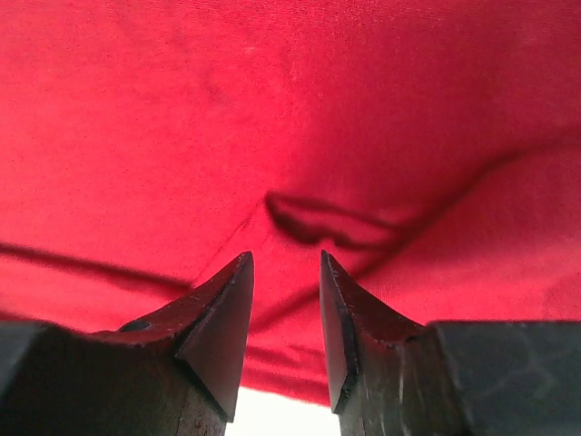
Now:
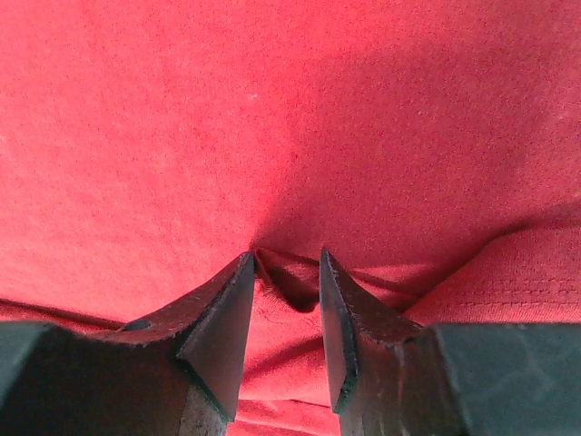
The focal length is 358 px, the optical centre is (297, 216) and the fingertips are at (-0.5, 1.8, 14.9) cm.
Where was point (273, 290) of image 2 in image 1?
[280, 234]
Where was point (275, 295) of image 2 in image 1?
[282, 239]
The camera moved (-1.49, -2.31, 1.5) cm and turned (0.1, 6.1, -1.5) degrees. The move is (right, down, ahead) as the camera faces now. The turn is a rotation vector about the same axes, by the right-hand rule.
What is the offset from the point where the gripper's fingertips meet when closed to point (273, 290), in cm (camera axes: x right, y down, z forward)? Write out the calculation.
Match in image 1: (280, 234)
Lens distortion: small
Without the rotation = (280, 234) rotated by (-0.1, -6.1, 1.5) degrees = (241, 234)
Shift in y = 234 - 290 = -56 px
Pixels from centre = 234 - 216 = 18 px
Depth = (focal length × move down - pixels from centre × move ahead) / shift = (358 × (-2.31) - 18 × 1.5) / (-56) = (-826.98 - 27) / (-56) = -853.98 / (-56) = 15.2 cm
Right of the camera = (x - centre x) × depth / focal length = (273 - 297) × 15.2 / 358 = -1.0 cm
Down from the camera = (y - centre y) × depth / focal length = (290 - 216) × 15.2 / 358 = 3.1 cm
From the fingertips = (right, down, depth) - fingertips = (-1.0, 3.1, 15.2) - (-0.5, 1.8, 14.9) = (-0.5, 1.3, 0.3) cm
Between the fingers? maybe
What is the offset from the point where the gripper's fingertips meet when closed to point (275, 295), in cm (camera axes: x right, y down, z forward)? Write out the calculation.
Match in image 1: (282, 239)
Lens distortion: small
Without the rotation = (282, 239) rotated by (-0.1, -6.1, 1.5) degrees = (243, 239)
Shift in y = 239 - 295 = -56 px
Pixels from centre = 239 - 216 = 23 px
Depth = (focal length × move down - pixels from centre × move ahead) / shift = (358 × (-2.31) - 23 × 1.5) / (-56) = (-826.98 - 34.5) / (-56) = -861.48 / (-56) = 15.4 cm
Right of the camera = (x - centre x) × depth / focal length = (275 - 297) × 15.4 / 358 = -0.9 cm
Down from the camera = (y - centre y) × depth / focal length = (295 - 216) × 15.4 / 358 = 3.4 cm
From the fingertips = (right, down, depth) - fingertips = (-0.9, 3.4, 15.4) - (-0.5, 1.8, 14.9) = (-0.4, 1.6, 0.5) cm
Between the fingers? maybe
